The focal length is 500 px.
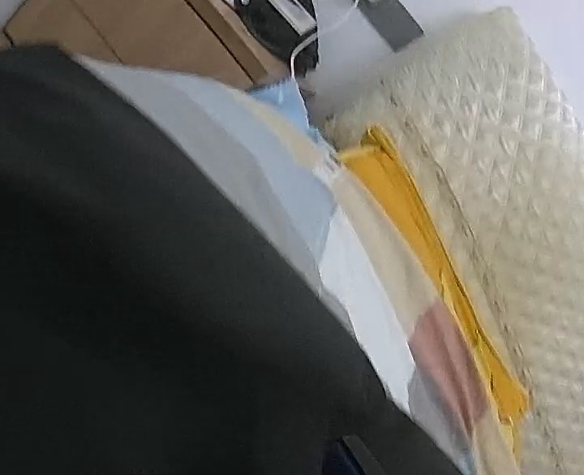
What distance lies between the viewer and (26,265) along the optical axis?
84 millimetres

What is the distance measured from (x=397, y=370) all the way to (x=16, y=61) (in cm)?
45.5

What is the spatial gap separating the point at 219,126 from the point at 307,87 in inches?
25.81

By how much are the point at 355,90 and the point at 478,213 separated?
14.77 inches

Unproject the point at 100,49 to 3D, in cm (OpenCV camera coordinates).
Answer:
(-28.4, -30.8, 71.7)

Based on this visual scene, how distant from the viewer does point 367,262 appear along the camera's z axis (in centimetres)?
55.6

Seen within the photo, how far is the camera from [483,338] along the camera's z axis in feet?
2.911

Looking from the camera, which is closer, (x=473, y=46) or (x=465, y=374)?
(x=465, y=374)

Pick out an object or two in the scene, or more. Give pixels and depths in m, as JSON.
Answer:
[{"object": "jacket", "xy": [39, 267], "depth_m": 0.086}]

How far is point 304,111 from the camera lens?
0.725m

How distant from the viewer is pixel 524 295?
0.957 metres

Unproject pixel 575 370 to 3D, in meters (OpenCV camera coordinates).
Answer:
(0.652, 0.257, 0.964)

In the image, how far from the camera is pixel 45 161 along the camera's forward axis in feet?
0.309

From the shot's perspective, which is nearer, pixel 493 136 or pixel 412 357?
pixel 412 357

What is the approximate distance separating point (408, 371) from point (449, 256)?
1.569 ft

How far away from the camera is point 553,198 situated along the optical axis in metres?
0.926

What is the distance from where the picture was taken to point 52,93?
4.39 inches

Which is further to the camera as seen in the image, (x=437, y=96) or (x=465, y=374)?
(x=437, y=96)
